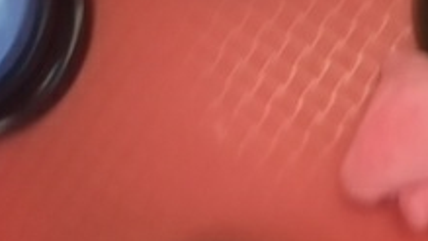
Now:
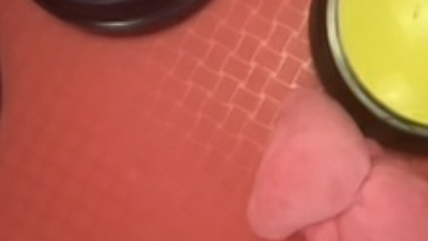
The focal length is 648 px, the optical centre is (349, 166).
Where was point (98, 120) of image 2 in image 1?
[190, 65]
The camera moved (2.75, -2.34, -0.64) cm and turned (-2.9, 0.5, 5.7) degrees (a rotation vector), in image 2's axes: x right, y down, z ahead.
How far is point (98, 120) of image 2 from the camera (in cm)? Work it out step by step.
Same point in image 1: (190, 65)
Lens distortion: small
Without the rotation = (190, 65) rotated by (2.9, -0.5, -5.7) degrees = (172, 48)
Parallax in x = 172 - 98 = 74 px
Pixels from centre = 172 - 349 = -177 px
Depth = (focal length * move right - pixels from centre * move ahead) / parallax = (648 * 2.75 - (-177) * (-0.64)) / 74 = (1782 - 113.28) / 74 = 1668.72 / 74 = 22.6 cm
